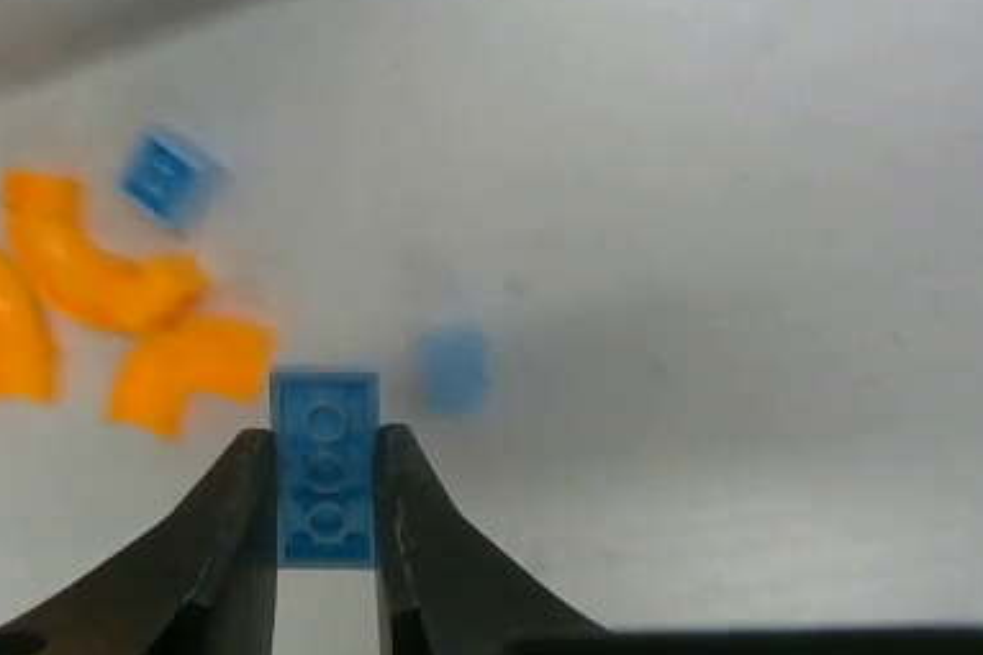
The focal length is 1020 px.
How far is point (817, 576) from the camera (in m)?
0.21
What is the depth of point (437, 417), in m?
0.22
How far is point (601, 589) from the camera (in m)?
0.22
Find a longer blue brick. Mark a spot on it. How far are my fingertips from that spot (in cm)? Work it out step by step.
Where the fingertips would meet: pixel (328, 449), depth: about 14.9 cm
Longer blue brick: pixel (327, 499), depth: about 14.5 cm
Ahead = object depth - fingertip depth = 14.5 - 14.9 = -0.4 cm
Right of the fingertips: about 0.0 cm
Down from the fingertips: about 0.7 cm
Straight-line distance = sqrt(ahead^2 + right^2 + down^2) = sqrt((-0.4)^2 + 0.0^2 + 0.7^2) = 0.8 cm
